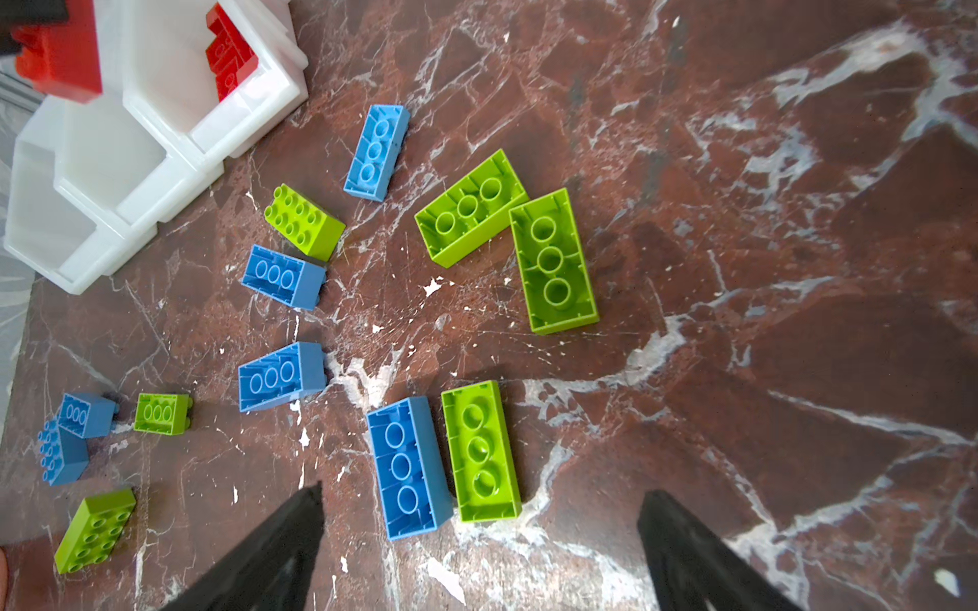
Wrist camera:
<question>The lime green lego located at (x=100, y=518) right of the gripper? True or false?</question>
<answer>false</answer>
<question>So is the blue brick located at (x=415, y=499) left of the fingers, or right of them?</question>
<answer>left</answer>
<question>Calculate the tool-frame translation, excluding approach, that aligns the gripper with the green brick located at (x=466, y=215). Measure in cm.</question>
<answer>left: 0.3 centimetres, then up: 4.1 centimetres</answer>
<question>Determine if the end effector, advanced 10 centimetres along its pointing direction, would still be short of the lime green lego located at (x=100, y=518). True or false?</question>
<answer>true</answer>
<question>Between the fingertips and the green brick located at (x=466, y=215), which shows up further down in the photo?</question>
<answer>the fingertips</answer>
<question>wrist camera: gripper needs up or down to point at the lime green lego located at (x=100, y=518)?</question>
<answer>down</answer>
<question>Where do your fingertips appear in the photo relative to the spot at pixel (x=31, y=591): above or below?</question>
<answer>above</answer>
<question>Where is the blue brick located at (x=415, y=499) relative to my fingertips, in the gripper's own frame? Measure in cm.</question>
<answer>left: 3.0 centimetres, then down: 8.0 centimetres, then forward: 5.9 centimetres</answer>
